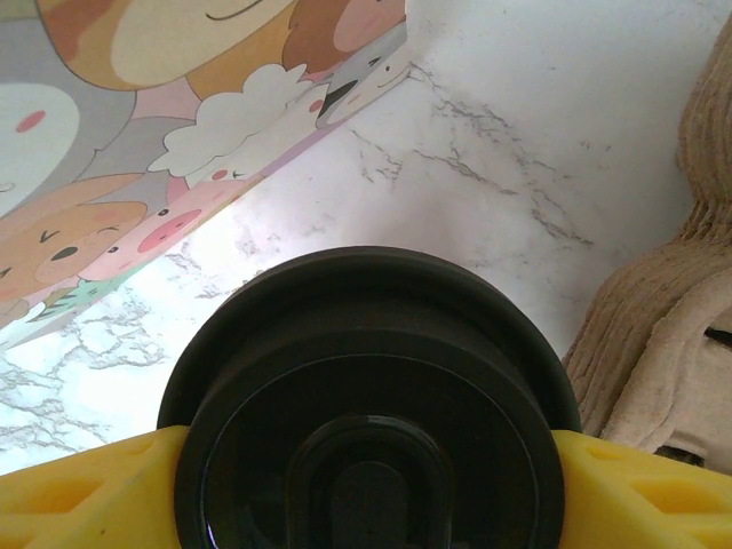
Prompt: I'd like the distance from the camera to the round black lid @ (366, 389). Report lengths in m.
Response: 0.074 metres.

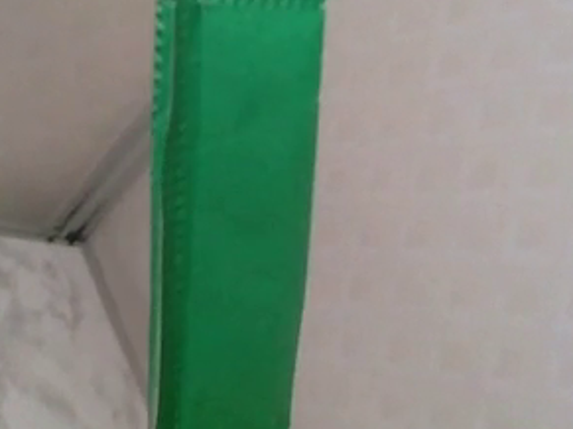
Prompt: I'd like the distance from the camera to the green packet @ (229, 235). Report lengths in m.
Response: 0.058 metres.

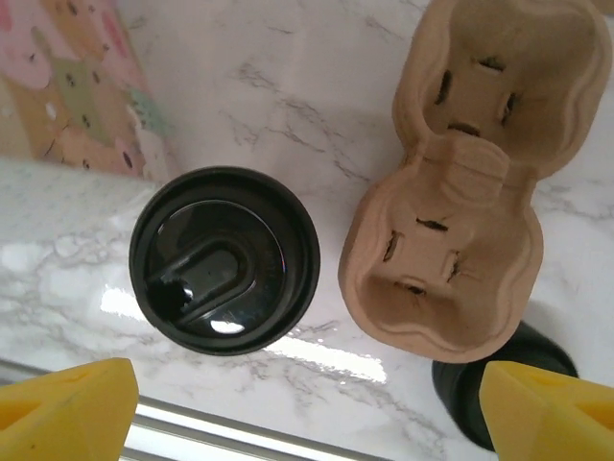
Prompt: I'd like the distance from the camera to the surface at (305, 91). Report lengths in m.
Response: 0.277 metres.

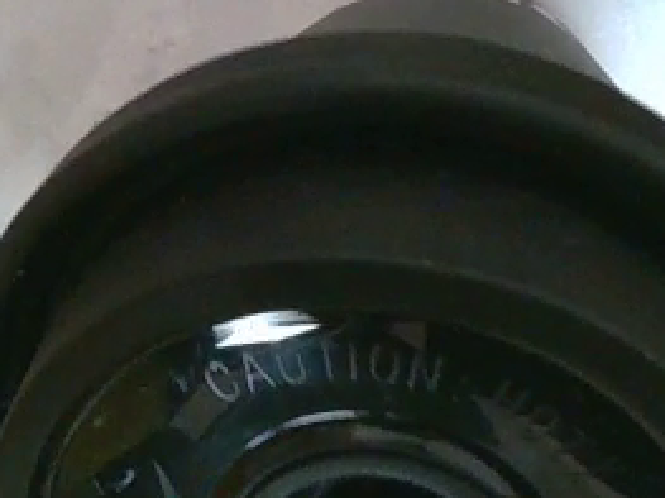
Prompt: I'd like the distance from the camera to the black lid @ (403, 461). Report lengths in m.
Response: 0.080 metres.

